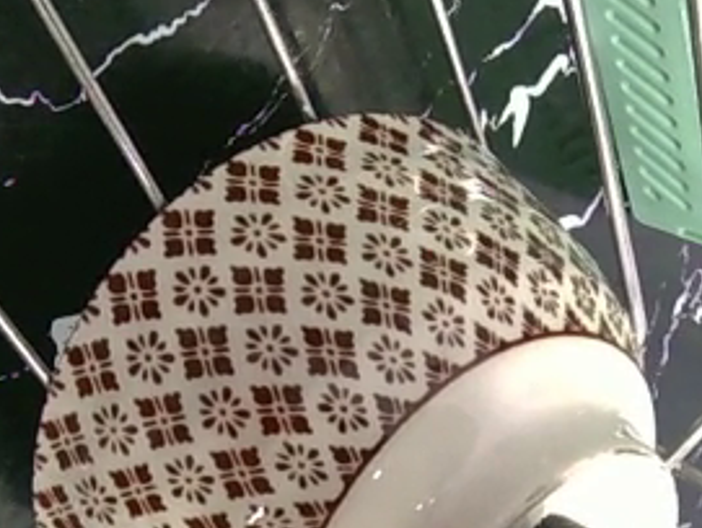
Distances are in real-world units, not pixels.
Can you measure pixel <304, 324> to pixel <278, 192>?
roughly 2.3 centimeters

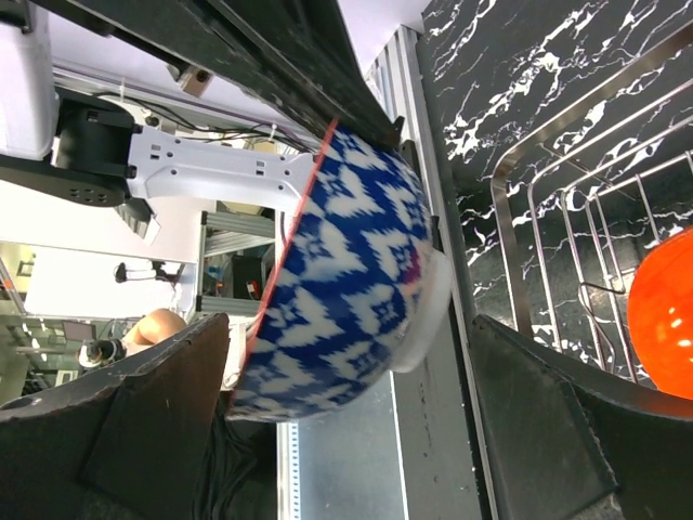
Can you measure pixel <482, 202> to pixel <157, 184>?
roughly 33.9 centimeters

